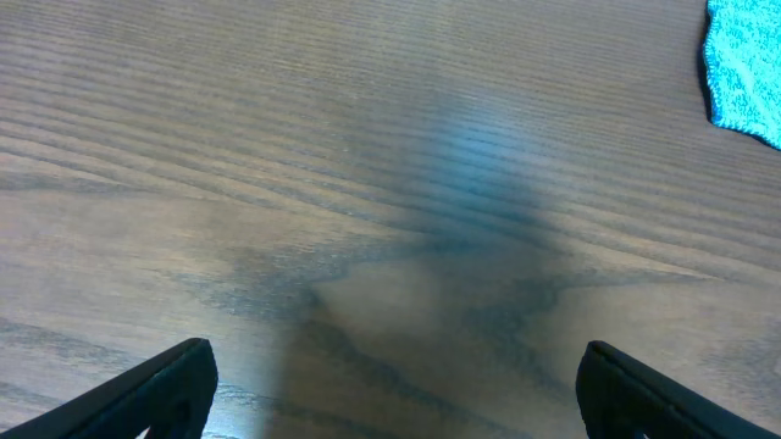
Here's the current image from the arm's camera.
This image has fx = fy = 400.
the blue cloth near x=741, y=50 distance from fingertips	275 mm
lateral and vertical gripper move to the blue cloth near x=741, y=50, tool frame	right by 202 mm, then up by 61 mm
